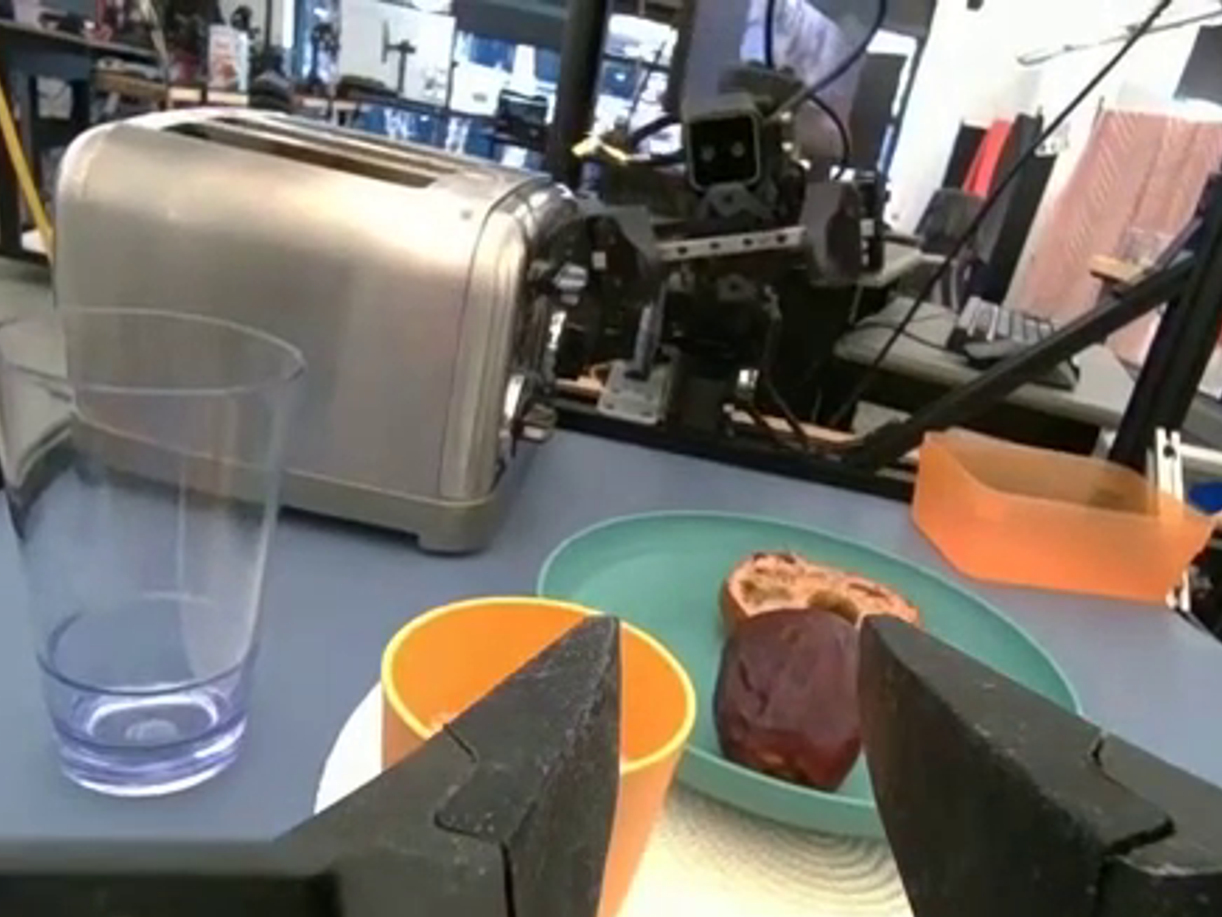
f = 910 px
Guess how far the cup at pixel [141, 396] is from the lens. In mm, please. 249mm
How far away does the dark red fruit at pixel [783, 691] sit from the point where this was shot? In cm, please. 34.1cm
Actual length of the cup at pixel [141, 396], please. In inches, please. 6.3in
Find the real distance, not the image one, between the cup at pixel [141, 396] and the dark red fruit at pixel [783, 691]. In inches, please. 9.2in
